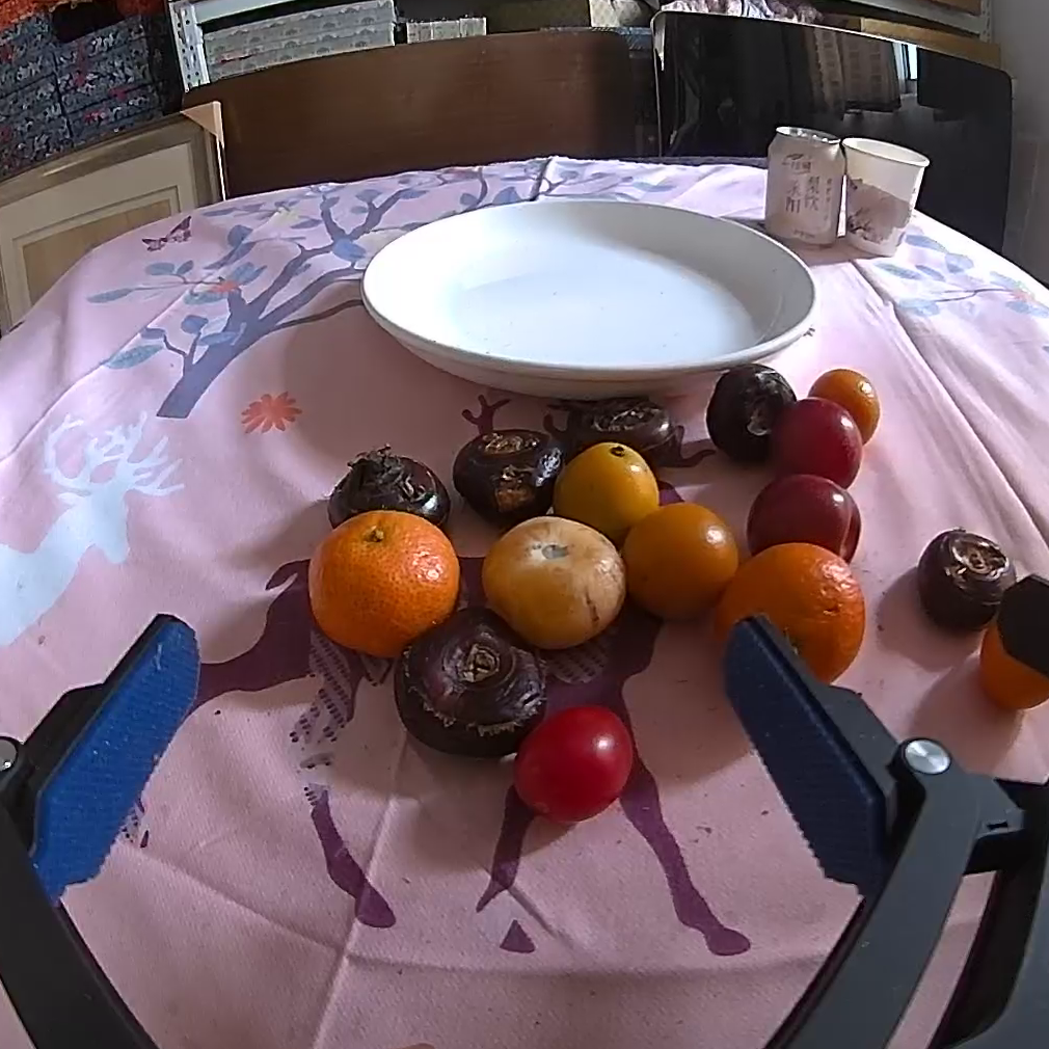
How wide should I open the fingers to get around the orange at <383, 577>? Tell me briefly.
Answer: About 1.8 inches across.
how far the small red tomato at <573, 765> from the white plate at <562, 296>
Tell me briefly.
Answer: I get 11.4 inches.
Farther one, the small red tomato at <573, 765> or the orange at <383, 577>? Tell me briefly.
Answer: The orange, I'd say.
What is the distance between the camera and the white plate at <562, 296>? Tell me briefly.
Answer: I'd say 14.6 inches.
